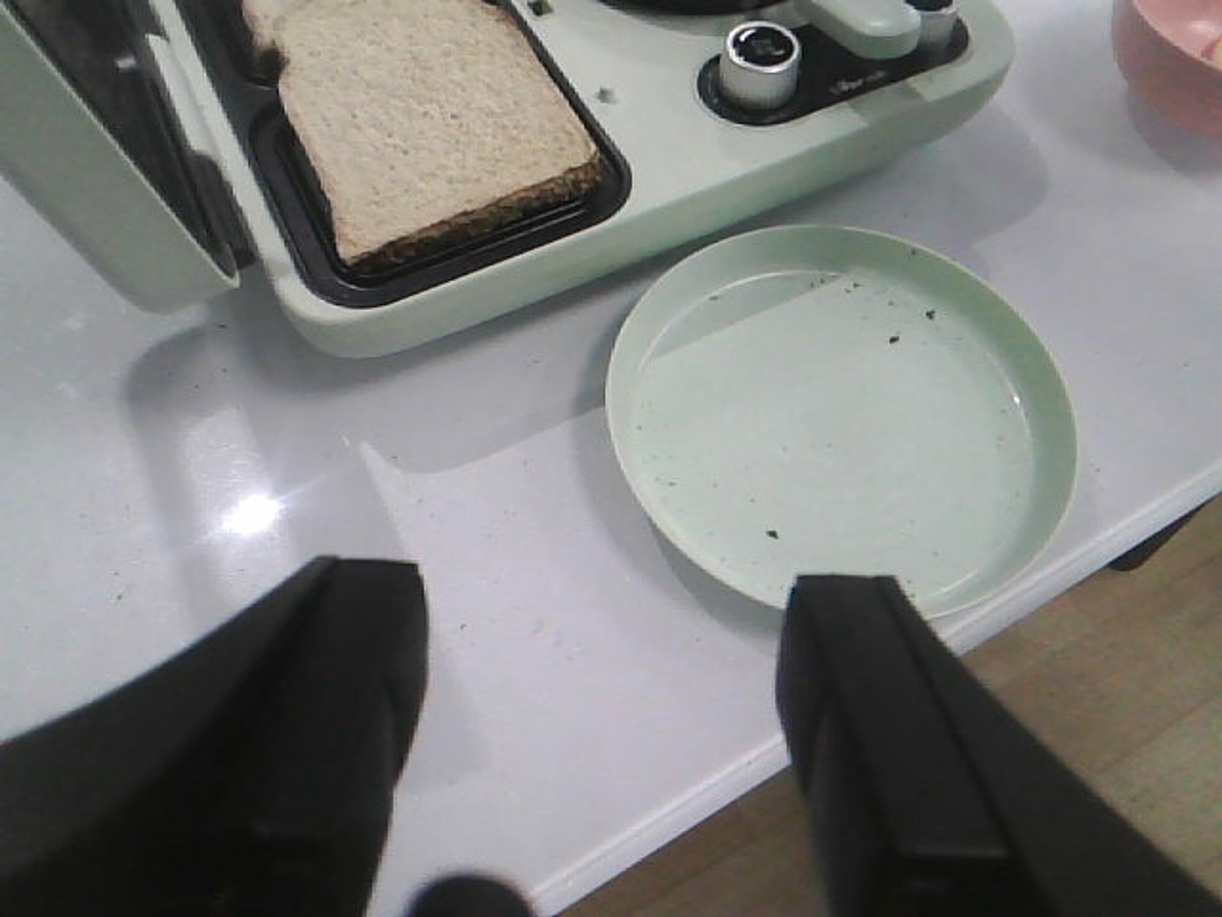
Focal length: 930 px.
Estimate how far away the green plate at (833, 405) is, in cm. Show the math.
Real span ~ 18.4 cm
Edge pixels: (608, 404), (1073, 433)
Span in the image = sqrt((1073 - 608)**2 + (433 - 404)**2) = 466 px
Depth = focal length * real span / span in the image = 930 * 18.4 / 466 = 36.7 cm
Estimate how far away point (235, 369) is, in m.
0.402
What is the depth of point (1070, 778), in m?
0.077
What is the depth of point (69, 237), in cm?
26.5
